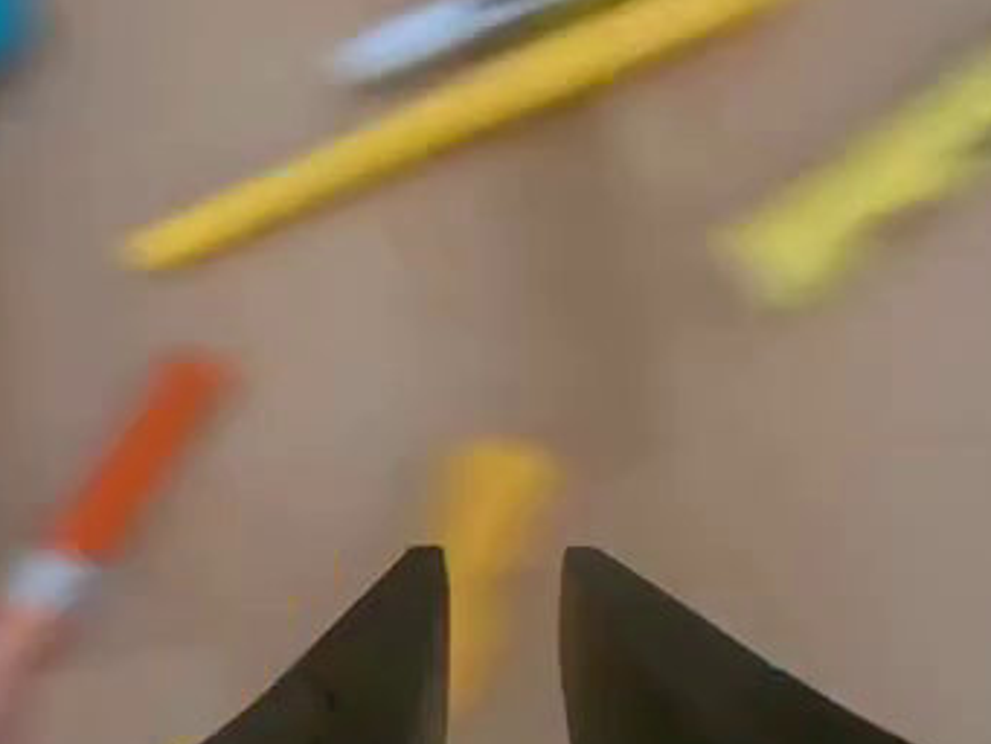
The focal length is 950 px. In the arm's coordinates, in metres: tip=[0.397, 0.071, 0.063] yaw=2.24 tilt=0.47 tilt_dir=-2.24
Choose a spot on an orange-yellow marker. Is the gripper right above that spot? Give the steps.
Orange-yellow marker: at (486, 527)
Where the gripper would land: (520, 560)
Gap right in the image ~ -0.006 m
Gap up in the image ~ 0.006 m
Image right, in the arm's axes = (cos(yaw), sin(yaw)) = (cos(2.24), sin(2.24)) = (-0.620, 0.784)
Image up, in the arm's axes = (-sin(yaw), cos(yaw)) = (-0.784, -0.620)
Move = gap right * image right + gap up * image up = -0.006 * (-0.620, 0.784) + 0.006 * (-0.784, -0.620) = (-0.001, -0.008) m
Target = tip + move = (0.397, 0.071) + (-0.001, -0.008) = (0.396, 0.063) m
Length of the move = sqrt((-0.001)**2 + (-0.008)**2) = 0.008 m
Lined up (within 0.02 m)? 0.008 < 0.02, so yes
